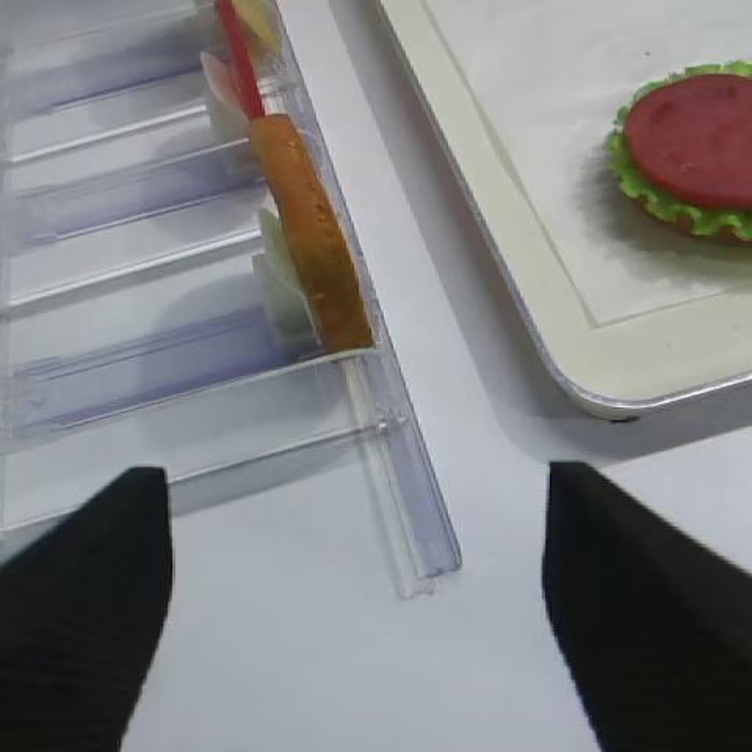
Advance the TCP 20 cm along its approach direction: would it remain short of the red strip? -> yes
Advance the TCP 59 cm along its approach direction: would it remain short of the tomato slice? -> no
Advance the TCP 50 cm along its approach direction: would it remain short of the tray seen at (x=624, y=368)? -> no
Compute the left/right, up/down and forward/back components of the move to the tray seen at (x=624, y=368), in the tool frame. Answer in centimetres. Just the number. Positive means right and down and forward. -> [11.1, 5.5, 18.3]
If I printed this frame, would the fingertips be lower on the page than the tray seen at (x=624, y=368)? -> yes
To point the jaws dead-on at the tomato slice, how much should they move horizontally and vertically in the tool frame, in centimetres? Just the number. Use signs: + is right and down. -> [16.1, -2.8]
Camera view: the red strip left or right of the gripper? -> left
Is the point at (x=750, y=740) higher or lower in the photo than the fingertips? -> lower
